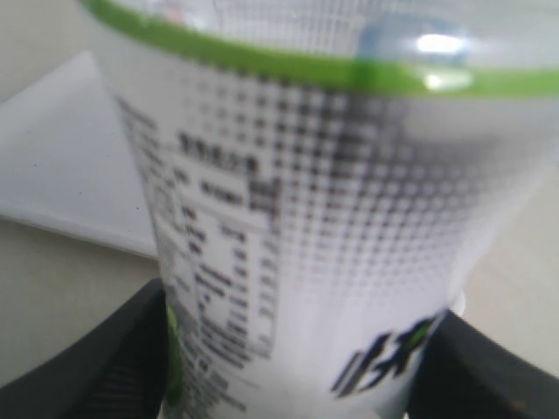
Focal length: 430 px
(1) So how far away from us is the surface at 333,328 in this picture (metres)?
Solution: I'd estimate 0.066 m.
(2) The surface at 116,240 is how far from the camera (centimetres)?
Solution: The depth is 20.5 cm.
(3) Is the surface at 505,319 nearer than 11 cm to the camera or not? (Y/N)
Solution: N.
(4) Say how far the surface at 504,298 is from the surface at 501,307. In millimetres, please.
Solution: Straight line: 8 mm.
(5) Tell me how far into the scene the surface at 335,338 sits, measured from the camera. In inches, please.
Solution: Approximately 2.6 in.
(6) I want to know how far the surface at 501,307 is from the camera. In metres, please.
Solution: About 0.239 m from the camera.
